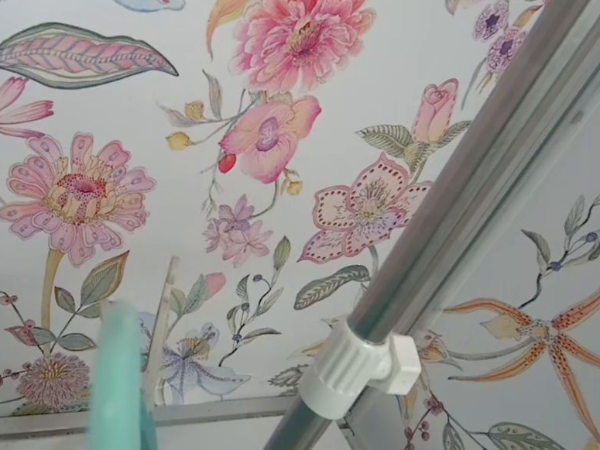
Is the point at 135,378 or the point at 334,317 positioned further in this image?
the point at 334,317

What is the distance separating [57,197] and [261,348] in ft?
1.284

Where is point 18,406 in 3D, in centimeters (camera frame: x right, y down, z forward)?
(-34.6, 21.5, 58.0)

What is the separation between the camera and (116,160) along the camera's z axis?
466 mm

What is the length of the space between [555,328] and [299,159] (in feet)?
1.100

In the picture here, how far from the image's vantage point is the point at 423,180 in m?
0.686

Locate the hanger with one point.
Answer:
[117, 383]

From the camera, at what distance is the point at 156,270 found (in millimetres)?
571

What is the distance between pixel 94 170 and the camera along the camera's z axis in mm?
459

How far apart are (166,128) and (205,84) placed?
52mm

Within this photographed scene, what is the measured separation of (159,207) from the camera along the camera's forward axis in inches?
20.62

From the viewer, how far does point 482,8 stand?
0.573m

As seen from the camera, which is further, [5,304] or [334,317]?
[334,317]

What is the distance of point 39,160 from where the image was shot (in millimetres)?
424

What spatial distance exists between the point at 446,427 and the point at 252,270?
337 mm

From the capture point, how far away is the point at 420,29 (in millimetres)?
551

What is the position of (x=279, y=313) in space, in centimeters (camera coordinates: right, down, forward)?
(-3.3, 11.1, 72.4)
